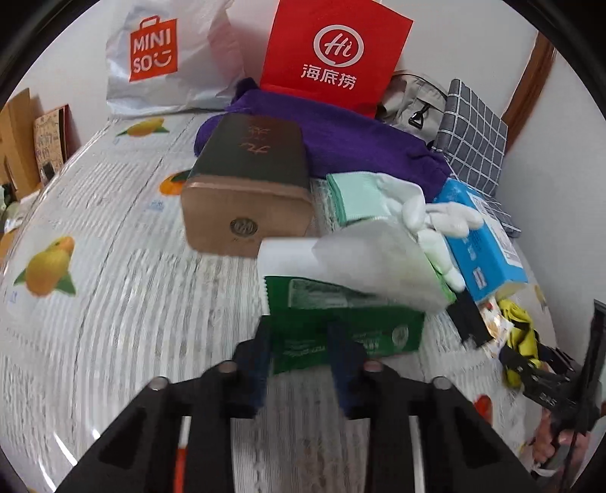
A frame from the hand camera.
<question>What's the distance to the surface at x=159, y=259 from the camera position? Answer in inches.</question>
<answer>5.8 in</answer>
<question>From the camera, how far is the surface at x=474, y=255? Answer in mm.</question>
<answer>210 mm</answer>
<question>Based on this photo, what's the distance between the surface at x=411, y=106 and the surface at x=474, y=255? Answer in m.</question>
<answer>0.347 m</answer>
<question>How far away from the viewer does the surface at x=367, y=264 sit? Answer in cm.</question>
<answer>14.2 cm</answer>
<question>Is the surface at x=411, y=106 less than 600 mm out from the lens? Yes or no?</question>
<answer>Yes</answer>
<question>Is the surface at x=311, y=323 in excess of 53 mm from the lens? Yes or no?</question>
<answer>Yes</answer>
